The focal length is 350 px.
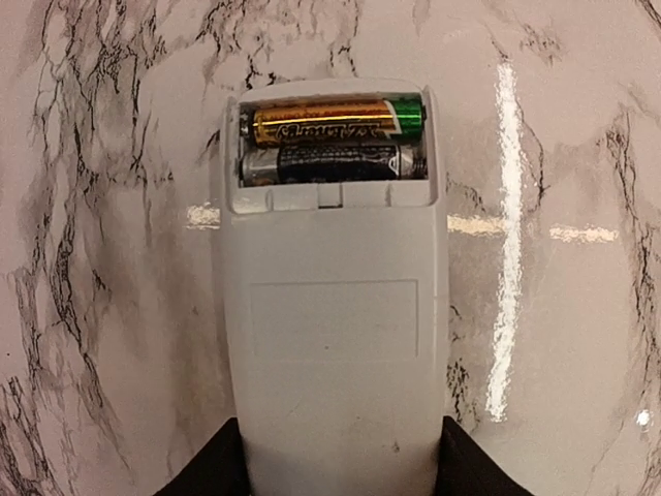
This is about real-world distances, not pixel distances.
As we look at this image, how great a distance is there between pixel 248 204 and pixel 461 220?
0.185 feet

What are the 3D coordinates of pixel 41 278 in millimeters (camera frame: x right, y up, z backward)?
(-113, -9, -100)

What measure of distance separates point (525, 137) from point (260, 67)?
0.082 meters

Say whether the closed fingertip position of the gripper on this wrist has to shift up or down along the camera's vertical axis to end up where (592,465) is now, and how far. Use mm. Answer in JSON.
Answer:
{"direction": "down", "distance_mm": 28}

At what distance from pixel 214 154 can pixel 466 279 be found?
0.080 m

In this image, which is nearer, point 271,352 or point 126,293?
point 271,352

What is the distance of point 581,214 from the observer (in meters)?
0.090

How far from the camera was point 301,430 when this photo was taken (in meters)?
0.076

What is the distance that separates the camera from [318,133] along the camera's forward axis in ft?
0.258

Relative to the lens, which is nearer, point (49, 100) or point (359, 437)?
point (359, 437)

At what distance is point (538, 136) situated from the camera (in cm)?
8.9

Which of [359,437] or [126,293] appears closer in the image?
[359,437]

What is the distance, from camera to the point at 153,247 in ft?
0.318

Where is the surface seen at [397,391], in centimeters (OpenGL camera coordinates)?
(1.4, -3.1, -7.5)

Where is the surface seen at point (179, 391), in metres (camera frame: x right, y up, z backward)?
(-0.051, -0.044, -0.099)

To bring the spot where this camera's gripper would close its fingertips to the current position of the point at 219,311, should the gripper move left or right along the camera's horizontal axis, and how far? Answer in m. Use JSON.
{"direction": "left", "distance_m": 0.035}

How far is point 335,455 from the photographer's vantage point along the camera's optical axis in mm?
75

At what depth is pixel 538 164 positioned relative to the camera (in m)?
0.090

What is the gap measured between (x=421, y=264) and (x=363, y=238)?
0.014m

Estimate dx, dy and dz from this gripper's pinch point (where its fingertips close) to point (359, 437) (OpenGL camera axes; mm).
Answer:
(4, 10, 18)

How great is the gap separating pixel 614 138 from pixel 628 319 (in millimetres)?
62

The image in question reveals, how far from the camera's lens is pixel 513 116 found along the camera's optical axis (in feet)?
0.294

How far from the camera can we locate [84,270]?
3.90 inches

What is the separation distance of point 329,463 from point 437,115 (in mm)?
88

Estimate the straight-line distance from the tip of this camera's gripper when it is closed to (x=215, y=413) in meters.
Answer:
0.040
